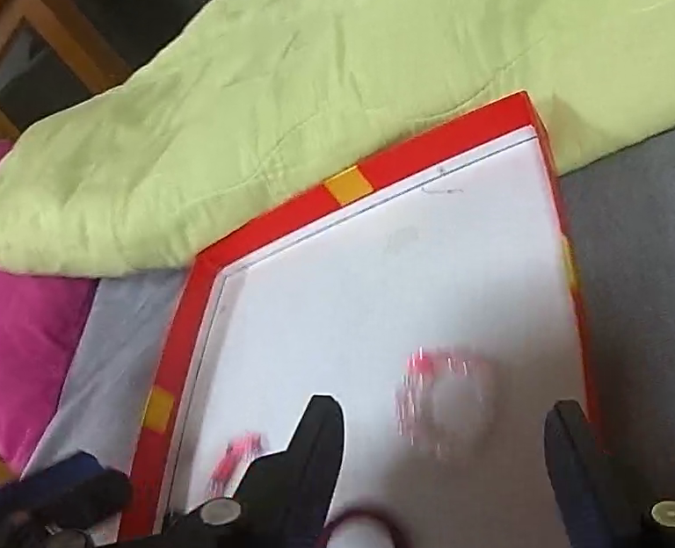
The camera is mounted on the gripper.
Quick one: the point at column 426, row 42 or the point at column 466, row 542, which is farther out from the camera?
Answer: The point at column 426, row 42
Is the camera more than 100 millimeters away from the point at column 412, row 105? (yes/no)
Answer: Yes
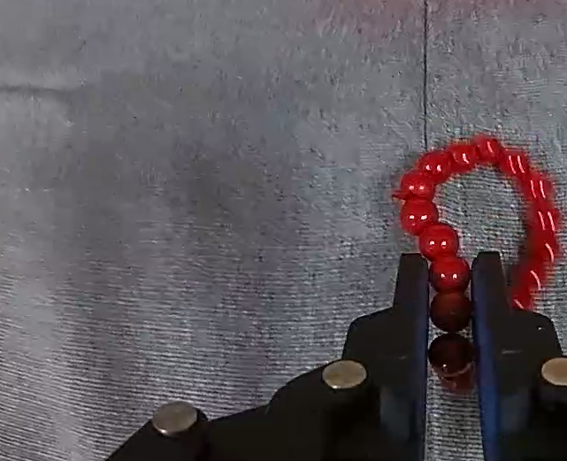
Quick one: the point at column 201, row 353 or the point at column 338, row 364, which is farther out from the camera?
Answer: The point at column 201, row 353
Is the camera more than 40 millimeters away from the point at column 337, row 402? (yes/no)
Answer: Yes
